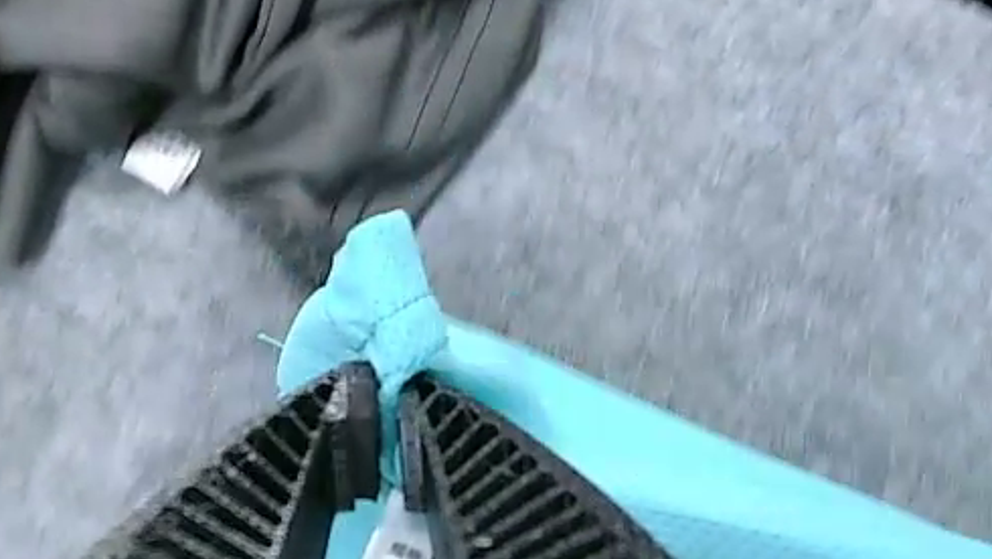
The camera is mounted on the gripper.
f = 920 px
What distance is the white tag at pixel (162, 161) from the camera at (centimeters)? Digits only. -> 21.4
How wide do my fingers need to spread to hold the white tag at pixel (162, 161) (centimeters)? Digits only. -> 1.5
